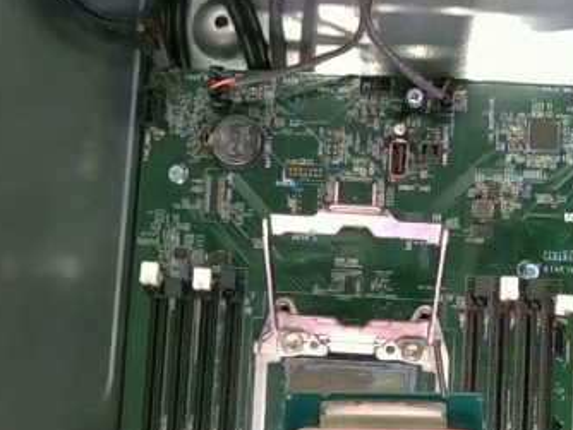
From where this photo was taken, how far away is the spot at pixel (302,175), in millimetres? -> 275 millimetres or so.
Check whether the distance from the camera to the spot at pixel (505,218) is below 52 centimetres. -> yes
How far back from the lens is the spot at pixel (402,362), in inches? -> I'd say 10.3 inches.
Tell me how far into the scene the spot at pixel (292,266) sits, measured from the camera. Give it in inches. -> It's about 10.8 inches away.
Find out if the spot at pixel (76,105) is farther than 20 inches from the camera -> no
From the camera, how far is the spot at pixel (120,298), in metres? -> Around 0.276 metres.
